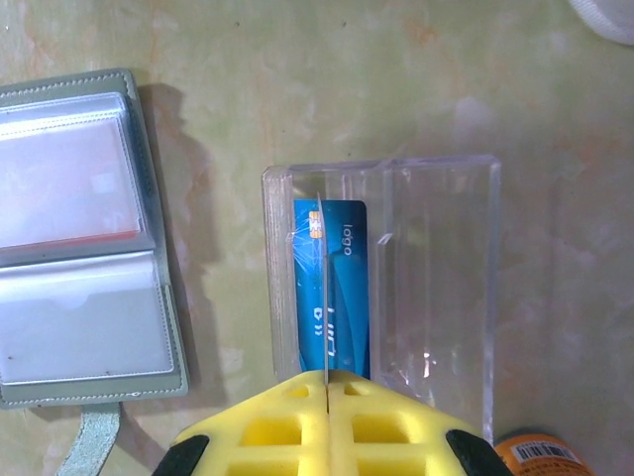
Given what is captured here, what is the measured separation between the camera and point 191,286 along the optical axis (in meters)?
0.192

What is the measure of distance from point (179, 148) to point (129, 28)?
58 mm

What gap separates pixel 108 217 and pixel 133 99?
0.055 meters

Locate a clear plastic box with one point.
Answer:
(436, 277)

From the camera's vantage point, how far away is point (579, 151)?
172 millimetres

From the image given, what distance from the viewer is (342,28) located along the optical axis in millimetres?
170

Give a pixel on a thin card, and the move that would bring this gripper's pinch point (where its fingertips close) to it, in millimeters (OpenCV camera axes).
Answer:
(317, 288), offset (-3, -16, 66)

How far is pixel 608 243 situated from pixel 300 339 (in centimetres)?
14.9

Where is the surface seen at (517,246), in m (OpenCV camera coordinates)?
(0.093, 0.004, 0.180)

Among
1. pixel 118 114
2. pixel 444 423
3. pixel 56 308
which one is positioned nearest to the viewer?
pixel 444 423

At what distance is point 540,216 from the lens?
0.177m

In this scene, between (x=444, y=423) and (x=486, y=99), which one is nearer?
(x=444, y=423)

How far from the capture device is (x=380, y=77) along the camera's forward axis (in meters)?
0.172

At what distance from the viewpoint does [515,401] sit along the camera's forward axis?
191mm

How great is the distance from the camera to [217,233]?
7.37 inches

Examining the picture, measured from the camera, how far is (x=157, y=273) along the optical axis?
7.29 inches

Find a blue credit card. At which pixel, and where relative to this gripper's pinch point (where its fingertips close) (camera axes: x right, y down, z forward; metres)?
[347,288], offset (0.009, -0.018, 0.053)

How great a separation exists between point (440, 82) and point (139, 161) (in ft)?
0.464

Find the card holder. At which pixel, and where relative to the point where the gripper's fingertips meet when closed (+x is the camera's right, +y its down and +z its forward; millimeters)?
[79, 249], offset (-116, -31, 89)

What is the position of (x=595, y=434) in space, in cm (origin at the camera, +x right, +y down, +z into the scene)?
(13.8, 9.8, 19.1)

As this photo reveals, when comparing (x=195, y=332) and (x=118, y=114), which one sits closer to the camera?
(x=118, y=114)
